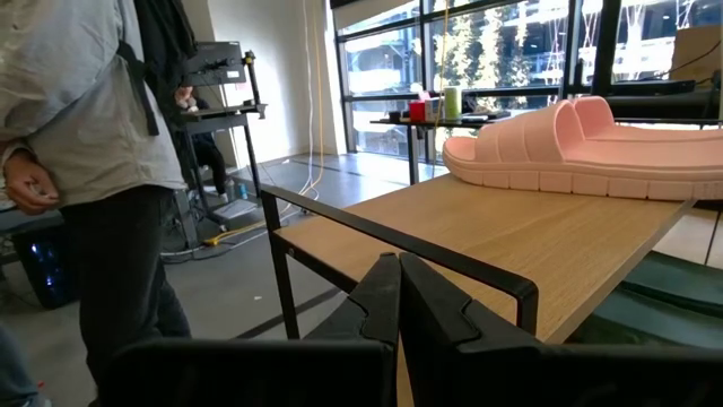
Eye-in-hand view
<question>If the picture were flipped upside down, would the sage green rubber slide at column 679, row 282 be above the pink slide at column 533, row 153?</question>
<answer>yes</answer>
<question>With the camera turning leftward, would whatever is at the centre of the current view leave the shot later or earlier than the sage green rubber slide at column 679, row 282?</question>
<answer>later</answer>
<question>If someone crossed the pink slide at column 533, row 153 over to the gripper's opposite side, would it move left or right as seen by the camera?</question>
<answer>left</answer>
